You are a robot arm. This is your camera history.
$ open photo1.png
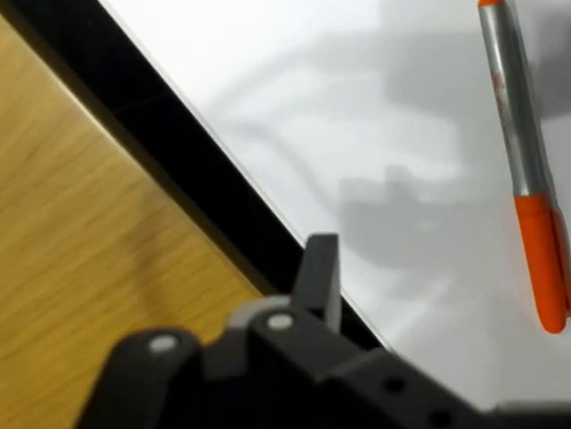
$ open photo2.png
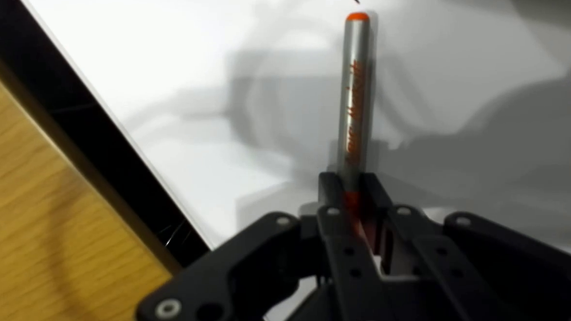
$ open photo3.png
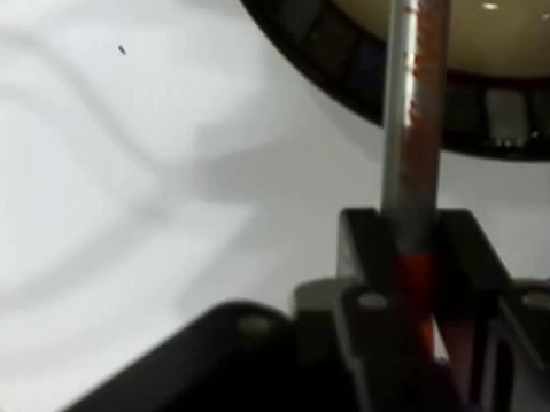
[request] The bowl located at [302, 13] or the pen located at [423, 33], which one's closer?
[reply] The pen
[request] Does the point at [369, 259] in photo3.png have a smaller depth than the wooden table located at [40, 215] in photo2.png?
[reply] Yep
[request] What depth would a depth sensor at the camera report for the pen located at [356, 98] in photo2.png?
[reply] 15.3 cm
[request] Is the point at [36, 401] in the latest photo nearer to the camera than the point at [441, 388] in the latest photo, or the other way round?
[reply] The point at [441, 388] in the latest photo
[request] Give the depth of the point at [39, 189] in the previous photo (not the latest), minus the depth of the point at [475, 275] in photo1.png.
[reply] -9.8 cm
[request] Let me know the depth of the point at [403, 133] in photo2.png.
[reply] 16.6 cm
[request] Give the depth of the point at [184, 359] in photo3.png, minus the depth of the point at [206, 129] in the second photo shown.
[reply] -5.9 cm
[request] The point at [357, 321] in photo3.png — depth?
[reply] 12.4 cm
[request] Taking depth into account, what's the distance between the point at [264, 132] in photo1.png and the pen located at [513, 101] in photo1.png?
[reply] 9.9 cm
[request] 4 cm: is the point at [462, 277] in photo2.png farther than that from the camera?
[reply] Yep
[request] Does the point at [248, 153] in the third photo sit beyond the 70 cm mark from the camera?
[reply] Nope
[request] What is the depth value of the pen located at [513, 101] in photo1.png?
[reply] 23.2 cm
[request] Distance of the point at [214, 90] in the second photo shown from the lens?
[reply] 16.4 cm
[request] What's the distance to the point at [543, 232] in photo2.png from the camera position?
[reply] 17.9 cm
